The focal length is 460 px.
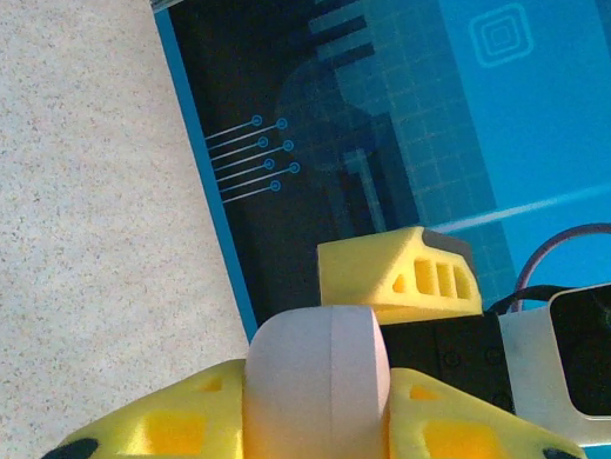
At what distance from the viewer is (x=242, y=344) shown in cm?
68.2

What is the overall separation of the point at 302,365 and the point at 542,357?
0.124 metres

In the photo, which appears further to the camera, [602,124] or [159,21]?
[159,21]

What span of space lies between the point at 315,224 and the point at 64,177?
38.5cm

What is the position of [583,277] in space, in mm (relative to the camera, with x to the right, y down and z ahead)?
(390, 67, 630)

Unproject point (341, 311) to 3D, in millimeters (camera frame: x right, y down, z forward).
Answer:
(7, 15, 86)

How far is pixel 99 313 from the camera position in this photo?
0.431 m

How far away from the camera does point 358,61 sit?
68.8 centimetres

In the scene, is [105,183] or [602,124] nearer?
[105,183]

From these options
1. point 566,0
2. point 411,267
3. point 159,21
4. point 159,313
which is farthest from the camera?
point 159,21

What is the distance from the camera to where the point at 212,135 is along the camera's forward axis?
0.764 metres

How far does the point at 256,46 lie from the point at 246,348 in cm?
47.3

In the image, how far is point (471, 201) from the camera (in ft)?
2.175

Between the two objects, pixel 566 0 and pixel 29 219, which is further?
pixel 566 0

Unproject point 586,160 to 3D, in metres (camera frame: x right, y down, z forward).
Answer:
(0.386, -0.094, 0.615)

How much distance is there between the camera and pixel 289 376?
0.248ft

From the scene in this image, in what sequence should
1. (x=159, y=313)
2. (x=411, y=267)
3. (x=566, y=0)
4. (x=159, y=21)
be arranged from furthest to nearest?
(x=159, y=21)
(x=566, y=0)
(x=159, y=313)
(x=411, y=267)

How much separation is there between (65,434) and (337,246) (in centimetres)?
33.9

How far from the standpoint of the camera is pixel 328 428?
0.071m

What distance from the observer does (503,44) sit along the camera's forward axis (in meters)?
0.631

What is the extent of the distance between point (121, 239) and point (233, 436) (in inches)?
18.28

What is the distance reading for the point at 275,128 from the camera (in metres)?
0.733

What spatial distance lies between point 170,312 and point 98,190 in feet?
0.530
